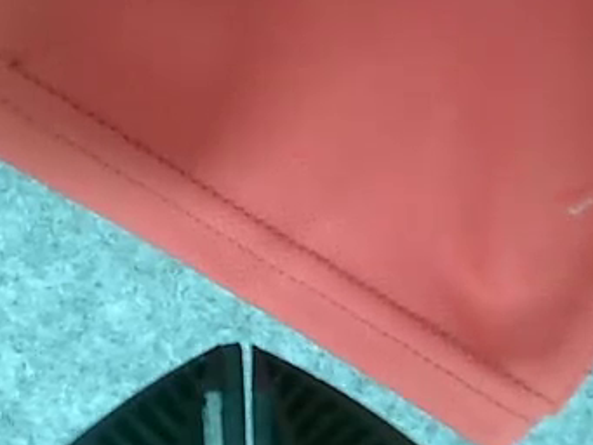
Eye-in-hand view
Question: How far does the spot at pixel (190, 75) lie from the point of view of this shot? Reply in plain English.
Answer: The camera is separated from the spot at pixel (190, 75) by 145 millimetres.

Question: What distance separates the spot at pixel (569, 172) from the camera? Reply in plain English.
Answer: The range from the camera to the spot at pixel (569, 172) is 156 millimetres.

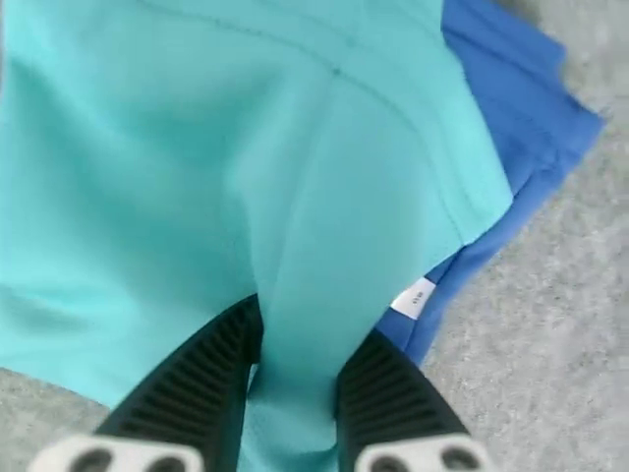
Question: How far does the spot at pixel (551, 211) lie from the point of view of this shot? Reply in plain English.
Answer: The camera is separated from the spot at pixel (551, 211) by 161 millimetres.

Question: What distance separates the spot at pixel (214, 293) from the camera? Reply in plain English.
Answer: The range from the camera to the spot at pixel (214, 293) is 145 millimetres.

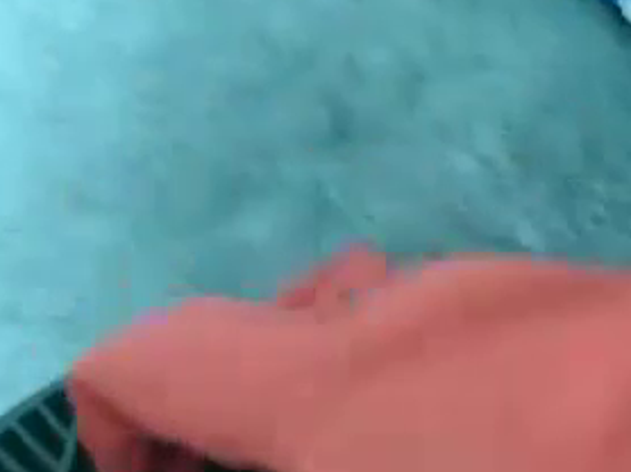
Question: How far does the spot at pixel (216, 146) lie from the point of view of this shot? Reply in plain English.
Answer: The camera is separated from the spot at pixel (216, 146) by 287 millimetres.

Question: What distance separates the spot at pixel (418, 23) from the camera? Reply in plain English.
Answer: The range from the camera to the spot at pixel (418, 23) is 294 millimetres.

